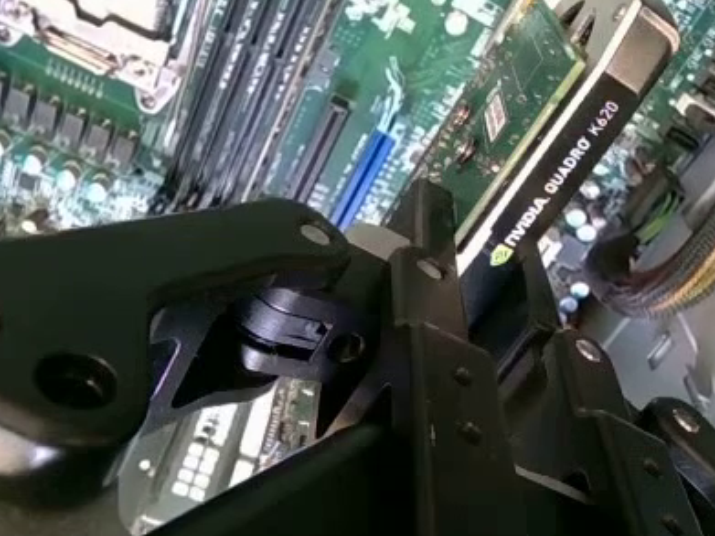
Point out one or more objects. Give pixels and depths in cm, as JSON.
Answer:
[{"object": "gpu", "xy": [558, 143], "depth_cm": 12.1}]

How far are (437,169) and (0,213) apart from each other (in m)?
0.240

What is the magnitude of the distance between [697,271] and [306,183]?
0.523 feet

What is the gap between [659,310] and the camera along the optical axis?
0.230 m

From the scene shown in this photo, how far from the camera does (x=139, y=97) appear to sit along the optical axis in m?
0.293

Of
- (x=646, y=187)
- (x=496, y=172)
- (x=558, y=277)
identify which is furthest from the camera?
(x=558, y=277)

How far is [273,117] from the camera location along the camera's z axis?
293mm

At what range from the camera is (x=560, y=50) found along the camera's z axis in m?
0.128

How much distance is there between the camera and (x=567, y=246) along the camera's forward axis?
0.997 feet

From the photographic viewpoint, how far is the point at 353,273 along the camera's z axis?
0.382 ft

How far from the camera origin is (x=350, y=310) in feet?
0.365

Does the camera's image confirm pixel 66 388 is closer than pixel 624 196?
Yes

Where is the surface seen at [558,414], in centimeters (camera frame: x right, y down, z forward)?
(3.1, 2.2, 10.7)

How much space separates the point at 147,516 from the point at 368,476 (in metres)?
0.208

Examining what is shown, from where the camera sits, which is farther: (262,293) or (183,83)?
(183,83)

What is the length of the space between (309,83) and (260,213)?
0.615 feet

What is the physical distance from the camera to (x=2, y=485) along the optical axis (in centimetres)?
6.5

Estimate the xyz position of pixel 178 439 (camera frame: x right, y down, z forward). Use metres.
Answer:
(-0.070, 0.068, 0.295)
